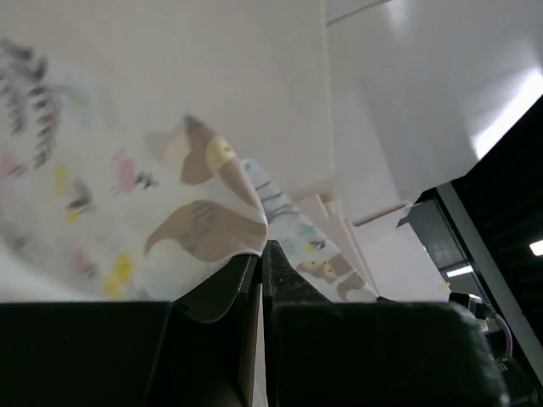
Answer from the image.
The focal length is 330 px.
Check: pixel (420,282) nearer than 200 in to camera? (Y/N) Y
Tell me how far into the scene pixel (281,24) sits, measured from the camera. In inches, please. around 16.2 in
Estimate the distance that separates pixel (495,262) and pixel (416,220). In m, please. around 0.833 m
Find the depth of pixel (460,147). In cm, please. around 121.7 cm
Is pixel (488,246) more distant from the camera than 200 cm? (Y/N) Y
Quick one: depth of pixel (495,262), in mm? around 3229 mm
